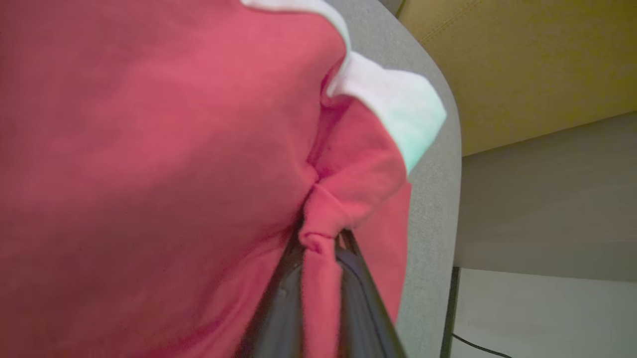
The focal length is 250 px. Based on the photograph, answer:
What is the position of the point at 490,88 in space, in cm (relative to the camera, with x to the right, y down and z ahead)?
(24.7, -15.9, 34.5)

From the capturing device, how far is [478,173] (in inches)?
19.82

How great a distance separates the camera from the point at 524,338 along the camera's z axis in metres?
0.532

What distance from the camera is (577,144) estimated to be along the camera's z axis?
1.232 feet

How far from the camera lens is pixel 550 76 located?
0.994 ft

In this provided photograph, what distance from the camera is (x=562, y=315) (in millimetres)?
492

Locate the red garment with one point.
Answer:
(149,174)

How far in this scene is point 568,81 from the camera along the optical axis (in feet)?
0.983

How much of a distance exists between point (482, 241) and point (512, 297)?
26.1 centimetres

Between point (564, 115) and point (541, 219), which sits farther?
point (541, 219)

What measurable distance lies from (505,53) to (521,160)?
229 mm

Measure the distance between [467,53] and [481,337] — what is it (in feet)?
2.147

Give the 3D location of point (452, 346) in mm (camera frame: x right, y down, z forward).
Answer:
(362, 401, 652)

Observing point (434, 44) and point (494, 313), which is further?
point (494, 313)

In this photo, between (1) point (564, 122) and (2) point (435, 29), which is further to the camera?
(1) point (564, 122)

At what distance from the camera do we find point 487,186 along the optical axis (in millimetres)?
482

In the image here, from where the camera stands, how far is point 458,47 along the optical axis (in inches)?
12.38

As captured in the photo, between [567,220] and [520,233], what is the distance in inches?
2.67
